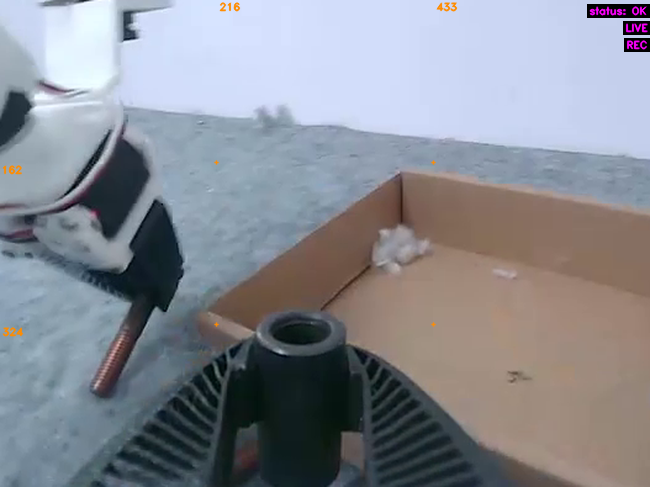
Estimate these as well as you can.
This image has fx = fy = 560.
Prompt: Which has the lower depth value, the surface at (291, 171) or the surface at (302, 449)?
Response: surface at (302, 449)

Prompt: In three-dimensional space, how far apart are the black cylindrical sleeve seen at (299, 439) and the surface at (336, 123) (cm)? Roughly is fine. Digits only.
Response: 53

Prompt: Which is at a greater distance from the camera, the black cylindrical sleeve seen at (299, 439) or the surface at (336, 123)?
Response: surface at (336, 123)

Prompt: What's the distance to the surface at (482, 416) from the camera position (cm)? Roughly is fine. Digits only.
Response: 26

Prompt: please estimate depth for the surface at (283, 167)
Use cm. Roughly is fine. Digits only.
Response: 54

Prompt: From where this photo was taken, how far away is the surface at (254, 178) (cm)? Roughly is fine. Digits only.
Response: 53

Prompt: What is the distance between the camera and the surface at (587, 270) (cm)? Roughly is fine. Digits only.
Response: 33

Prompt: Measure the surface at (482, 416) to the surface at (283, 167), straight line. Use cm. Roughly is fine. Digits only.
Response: 34

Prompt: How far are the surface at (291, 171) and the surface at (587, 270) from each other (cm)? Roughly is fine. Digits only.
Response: 29

